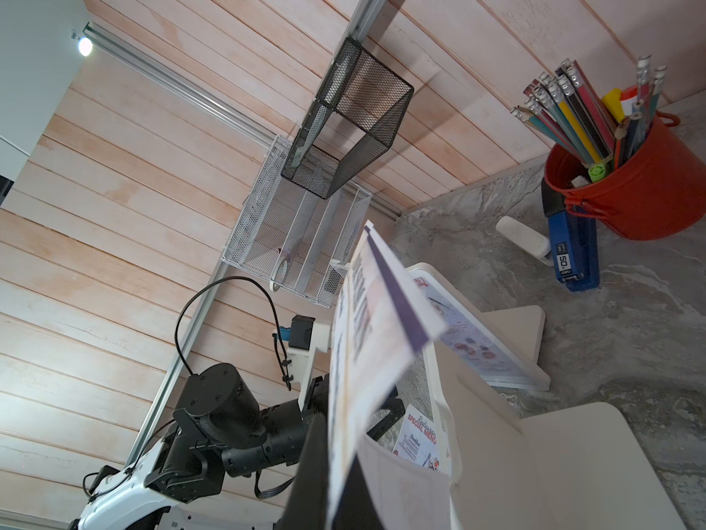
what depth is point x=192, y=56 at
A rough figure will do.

68 cm

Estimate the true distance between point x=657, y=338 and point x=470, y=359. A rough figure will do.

19 cm

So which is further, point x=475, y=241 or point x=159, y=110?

Point x=159, y=110

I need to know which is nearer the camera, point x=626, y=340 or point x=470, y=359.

Point x=626, y=340

